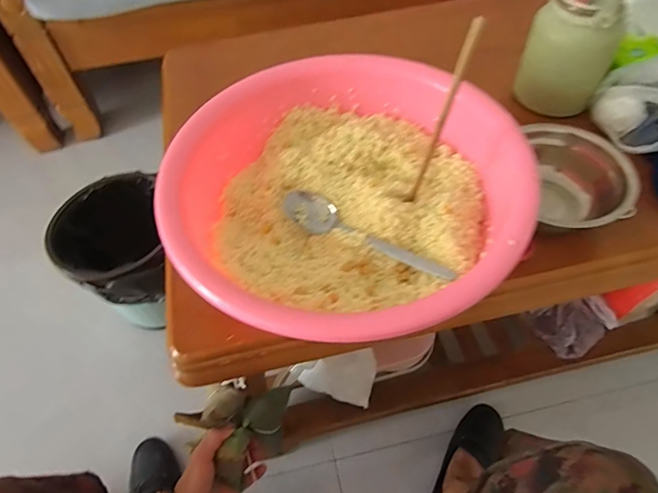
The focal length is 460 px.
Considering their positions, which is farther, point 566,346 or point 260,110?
point 566,346

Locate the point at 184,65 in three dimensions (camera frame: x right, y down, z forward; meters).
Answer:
(-0.239, -0.300, 0.755)

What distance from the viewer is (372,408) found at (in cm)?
76.1

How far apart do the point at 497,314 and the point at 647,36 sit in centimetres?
42.3

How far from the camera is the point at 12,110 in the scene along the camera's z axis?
120.5 cm

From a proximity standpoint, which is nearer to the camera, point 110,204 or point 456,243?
point 456,243

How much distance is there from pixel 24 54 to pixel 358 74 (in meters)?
0.99

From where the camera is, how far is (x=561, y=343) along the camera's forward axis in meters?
0.79

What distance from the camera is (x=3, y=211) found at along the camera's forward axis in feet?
4.47

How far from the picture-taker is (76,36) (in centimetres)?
107.7

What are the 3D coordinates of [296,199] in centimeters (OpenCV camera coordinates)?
(-3.5, -5.0, 48.5)

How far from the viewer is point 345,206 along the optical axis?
482 millimetres

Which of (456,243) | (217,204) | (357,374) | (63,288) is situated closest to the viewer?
(456,243)

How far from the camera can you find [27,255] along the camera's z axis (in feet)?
4.63

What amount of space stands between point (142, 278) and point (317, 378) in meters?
0.33

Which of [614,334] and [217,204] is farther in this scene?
[614,334]

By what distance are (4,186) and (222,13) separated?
84.2 cm

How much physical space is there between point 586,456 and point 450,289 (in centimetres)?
22.2

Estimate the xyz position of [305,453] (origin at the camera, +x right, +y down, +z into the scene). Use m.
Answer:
(-0.042, 0.373, 0.821)

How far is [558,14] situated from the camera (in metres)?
0.55

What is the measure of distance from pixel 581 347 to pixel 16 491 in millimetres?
808

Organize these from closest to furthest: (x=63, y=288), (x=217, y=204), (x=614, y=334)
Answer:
(x=217, y=204) → (x=614, y=334) → (x=63, y=288)

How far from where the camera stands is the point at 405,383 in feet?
2.58
